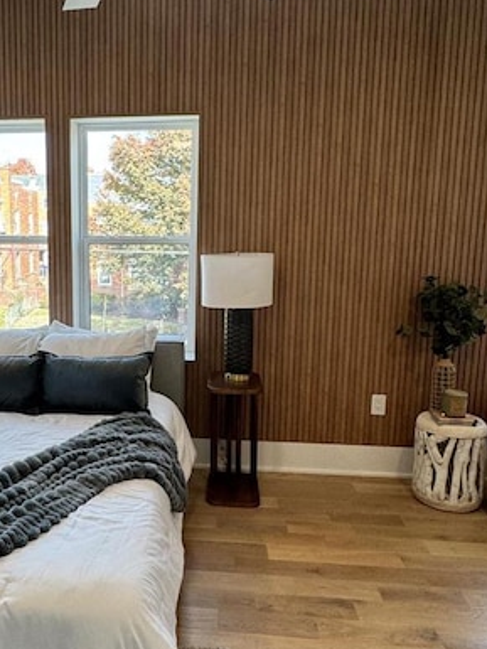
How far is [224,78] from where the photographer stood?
11.1ft

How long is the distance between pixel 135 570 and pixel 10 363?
168 cm

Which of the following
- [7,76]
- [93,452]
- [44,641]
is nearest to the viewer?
[44,641]

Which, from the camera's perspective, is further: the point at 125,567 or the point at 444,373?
the point at 444,373

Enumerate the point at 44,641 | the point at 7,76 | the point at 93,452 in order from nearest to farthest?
the point at 44,641 → the point at 93,452 → the point at 7,76

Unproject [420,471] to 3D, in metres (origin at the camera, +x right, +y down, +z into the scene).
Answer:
(0.92, 0.80, 3.47)

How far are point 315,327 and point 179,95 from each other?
1597 millimetres

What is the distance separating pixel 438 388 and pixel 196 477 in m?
1.47

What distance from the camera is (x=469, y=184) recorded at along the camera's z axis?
140 inches

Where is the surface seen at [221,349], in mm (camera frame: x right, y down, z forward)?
(-169, 150, 3577)

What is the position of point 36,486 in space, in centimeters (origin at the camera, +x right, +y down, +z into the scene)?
(-71, 55, 188)

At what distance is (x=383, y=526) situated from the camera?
10.4ft

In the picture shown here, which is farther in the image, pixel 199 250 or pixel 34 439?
pixel 199 250

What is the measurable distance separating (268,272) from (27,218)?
1592 mm

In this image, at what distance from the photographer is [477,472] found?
3.41 m

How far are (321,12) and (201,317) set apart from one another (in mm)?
1847

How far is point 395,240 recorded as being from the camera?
3588 mm

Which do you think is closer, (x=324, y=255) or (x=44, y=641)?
(x=44, y=641)

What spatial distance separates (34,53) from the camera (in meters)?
3.26

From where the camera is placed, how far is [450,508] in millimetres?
3411

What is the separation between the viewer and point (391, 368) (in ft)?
12.1

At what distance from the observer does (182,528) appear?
9.49 feet

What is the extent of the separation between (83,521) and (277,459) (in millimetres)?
2120
